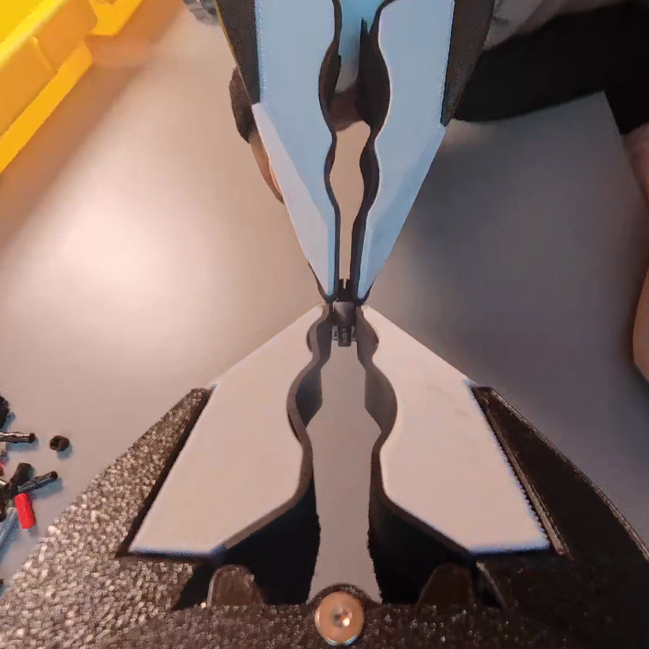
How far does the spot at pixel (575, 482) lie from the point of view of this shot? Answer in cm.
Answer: 6.9 cm
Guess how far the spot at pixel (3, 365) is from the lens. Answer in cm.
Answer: 23.9 cm
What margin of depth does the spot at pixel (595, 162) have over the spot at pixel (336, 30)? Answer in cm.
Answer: 11.2 cm
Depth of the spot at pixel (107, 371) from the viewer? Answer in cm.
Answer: 22.8 cm
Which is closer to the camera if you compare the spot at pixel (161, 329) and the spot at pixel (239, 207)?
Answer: The spot at pixel (161, 329)
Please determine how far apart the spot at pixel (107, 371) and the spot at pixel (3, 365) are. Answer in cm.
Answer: 6.0 cm
